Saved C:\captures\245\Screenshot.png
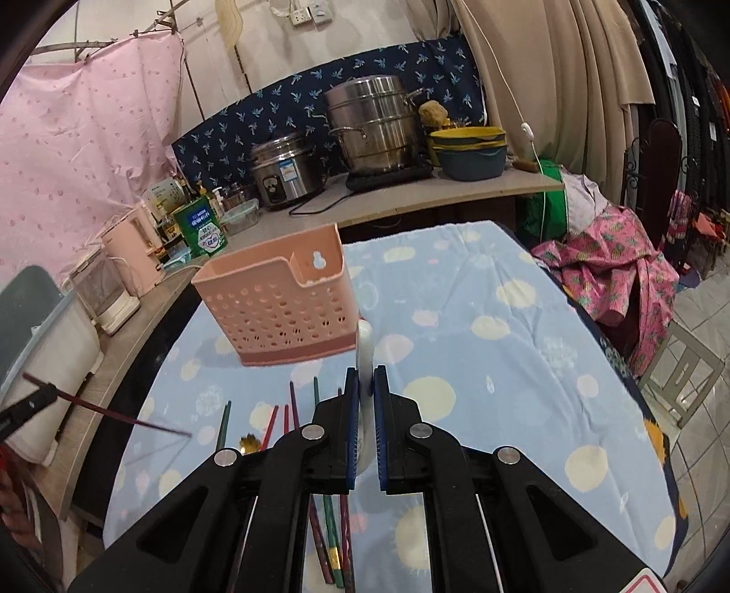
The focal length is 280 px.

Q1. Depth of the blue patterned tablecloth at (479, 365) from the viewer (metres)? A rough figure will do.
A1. roughly 0.29 m

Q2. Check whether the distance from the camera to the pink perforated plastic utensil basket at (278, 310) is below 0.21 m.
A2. nope

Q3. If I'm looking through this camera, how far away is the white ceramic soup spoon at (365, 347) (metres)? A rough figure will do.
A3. roughly 0.12 m

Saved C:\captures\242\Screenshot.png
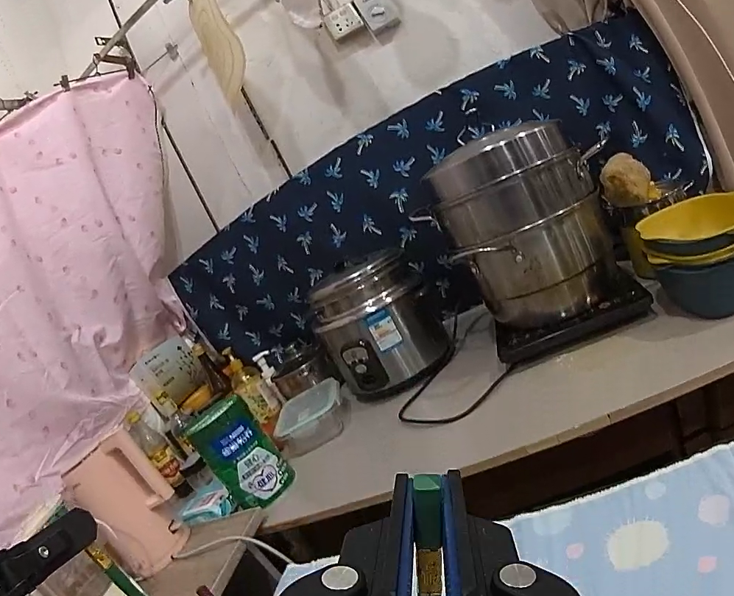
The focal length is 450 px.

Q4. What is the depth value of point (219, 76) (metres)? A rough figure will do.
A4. roughly 1.03 m

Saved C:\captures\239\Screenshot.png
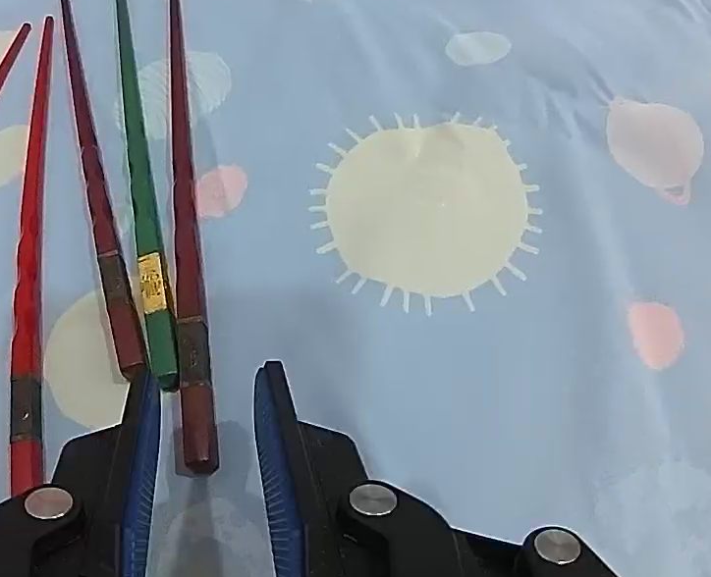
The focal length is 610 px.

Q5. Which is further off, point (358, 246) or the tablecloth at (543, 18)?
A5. the tablecloth at (543, 18)

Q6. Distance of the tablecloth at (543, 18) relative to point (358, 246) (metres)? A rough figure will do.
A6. roughly 0.13 m

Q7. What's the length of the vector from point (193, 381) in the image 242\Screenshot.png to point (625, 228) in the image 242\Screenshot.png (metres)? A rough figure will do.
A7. roughly 1.14 m

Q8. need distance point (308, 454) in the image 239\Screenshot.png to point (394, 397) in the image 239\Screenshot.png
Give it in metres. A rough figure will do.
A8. roughly 0.06 m

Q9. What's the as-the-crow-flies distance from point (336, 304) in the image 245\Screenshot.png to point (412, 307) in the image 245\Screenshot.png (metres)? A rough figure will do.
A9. roughly 0.12 m

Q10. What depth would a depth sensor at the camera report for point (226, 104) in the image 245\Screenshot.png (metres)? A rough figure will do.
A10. roughly 0.98 m

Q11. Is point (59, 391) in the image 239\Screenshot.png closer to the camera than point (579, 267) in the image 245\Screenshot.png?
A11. yep

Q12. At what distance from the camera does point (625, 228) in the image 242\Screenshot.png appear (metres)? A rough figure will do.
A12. roughly 0.78 m

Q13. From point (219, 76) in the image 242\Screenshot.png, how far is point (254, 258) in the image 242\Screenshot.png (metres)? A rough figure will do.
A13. roughly 0.50 m

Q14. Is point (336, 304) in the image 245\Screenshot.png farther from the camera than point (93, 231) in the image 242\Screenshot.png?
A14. nope

